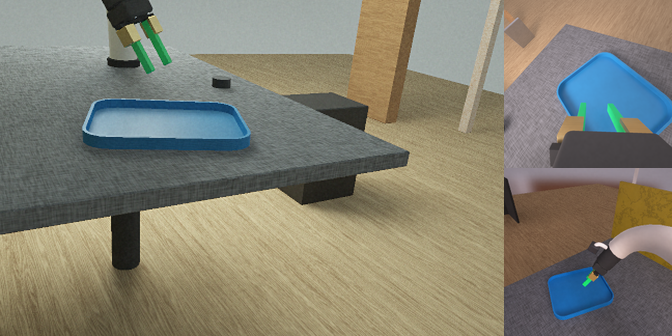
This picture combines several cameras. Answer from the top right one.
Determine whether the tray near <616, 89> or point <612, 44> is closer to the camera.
The tray near <616, 89>.

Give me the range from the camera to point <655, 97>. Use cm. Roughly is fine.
Roughly 23 cm.

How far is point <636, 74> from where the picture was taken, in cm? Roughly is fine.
Roughly 24 cm.

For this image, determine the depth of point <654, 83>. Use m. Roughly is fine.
Roughly 0.24 m.

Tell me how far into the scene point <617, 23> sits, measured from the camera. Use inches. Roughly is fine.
Roughly 51 in.

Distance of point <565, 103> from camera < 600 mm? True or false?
True.

